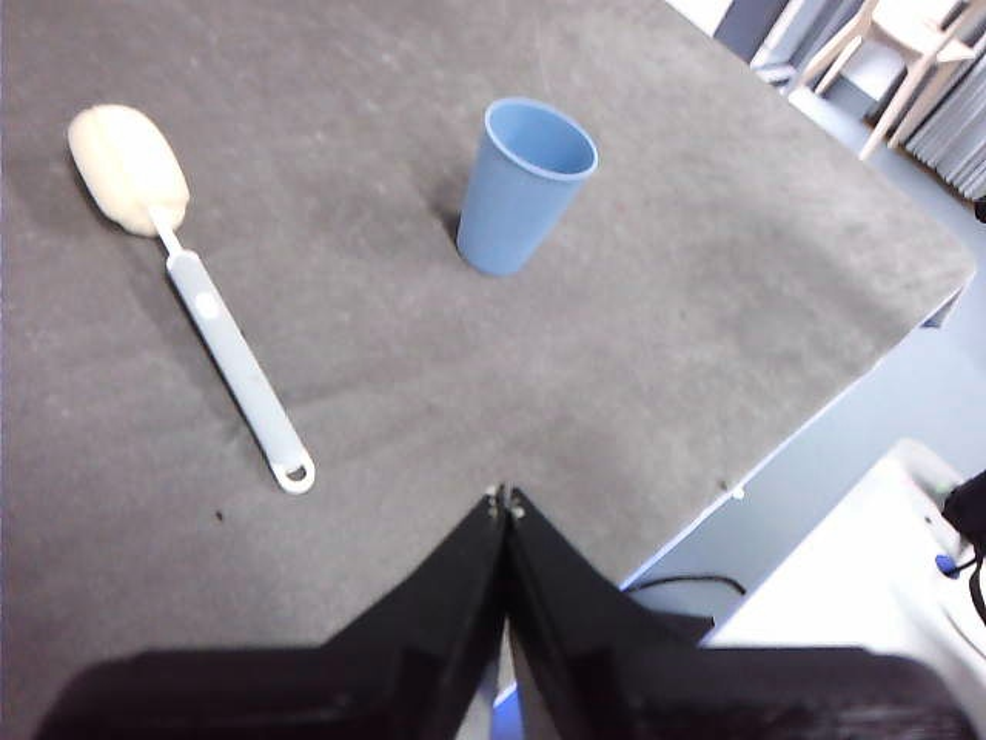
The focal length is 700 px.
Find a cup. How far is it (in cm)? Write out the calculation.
Position in the image: (515, 201)
Endpoints: (508, 273), (548, 107)
Apparent span = √((548 − 508)² + (273 − 107)²) = 171 px
True span ≈ 12.3 cm
Distance = focal length × true span / apparent span = 700 × 12.3 / 171 = 50.4 cm
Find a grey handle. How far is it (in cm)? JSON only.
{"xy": [288, 461], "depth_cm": 37.3}
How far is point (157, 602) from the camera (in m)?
0.315
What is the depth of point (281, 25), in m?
0.642
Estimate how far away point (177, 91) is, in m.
0.537
